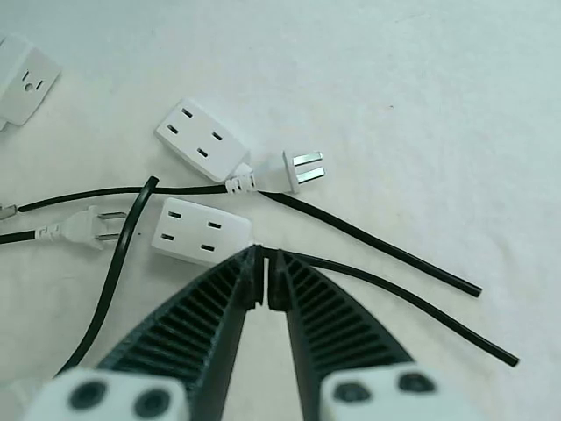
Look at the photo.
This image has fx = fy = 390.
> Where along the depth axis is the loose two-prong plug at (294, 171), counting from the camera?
About 20.7 centimeters.
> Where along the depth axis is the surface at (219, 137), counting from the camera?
About 22.1 centimeters.
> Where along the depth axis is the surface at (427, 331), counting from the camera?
About 19.7 centimeters.
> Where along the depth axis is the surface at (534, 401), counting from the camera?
About 18.4 centimeters.
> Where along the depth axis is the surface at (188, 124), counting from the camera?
About 22.2 centimeters.
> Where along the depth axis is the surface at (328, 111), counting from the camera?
About 23.8 centimeters.
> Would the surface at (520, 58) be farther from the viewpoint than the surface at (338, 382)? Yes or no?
Yes.
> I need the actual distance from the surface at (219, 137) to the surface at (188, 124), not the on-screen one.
About 1.9 centimeters.
